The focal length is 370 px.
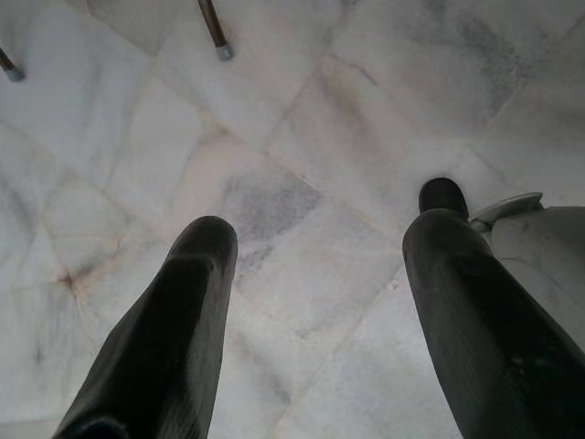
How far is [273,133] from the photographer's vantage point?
2.067 feet

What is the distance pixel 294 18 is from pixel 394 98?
8.20 inches

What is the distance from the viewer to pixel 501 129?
1.820 ft

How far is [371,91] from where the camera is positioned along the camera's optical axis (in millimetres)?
588

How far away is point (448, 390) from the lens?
8.0cm

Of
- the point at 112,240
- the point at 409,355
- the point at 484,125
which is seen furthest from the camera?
the point at 112,240

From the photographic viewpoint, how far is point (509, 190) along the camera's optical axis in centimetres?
56.2

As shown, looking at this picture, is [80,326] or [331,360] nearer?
[331,360]

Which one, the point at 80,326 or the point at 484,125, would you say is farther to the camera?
the point at 80,326

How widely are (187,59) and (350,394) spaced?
0.653m

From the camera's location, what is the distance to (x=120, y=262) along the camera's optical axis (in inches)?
29.01

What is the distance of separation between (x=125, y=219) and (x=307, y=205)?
1.190 ft

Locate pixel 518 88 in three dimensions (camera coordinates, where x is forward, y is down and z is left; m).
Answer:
(0.545, -0.193, -0.331)

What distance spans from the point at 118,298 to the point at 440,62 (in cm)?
72.7

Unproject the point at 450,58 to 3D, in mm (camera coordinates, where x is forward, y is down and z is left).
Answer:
(560, -244, -235)

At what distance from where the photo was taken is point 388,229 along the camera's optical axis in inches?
23.81

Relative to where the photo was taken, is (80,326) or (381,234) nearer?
(381,234)

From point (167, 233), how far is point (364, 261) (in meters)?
0.368

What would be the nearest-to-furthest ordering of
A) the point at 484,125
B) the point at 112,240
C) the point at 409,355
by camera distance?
the point at 484,125 → the point at 409,355 → the point at 112,240

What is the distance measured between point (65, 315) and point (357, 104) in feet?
2.412

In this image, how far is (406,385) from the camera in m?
0.626

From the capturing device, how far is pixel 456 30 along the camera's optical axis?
55.5cm

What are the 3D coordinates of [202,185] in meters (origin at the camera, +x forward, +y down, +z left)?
(0.672, -0.060, 0.167)
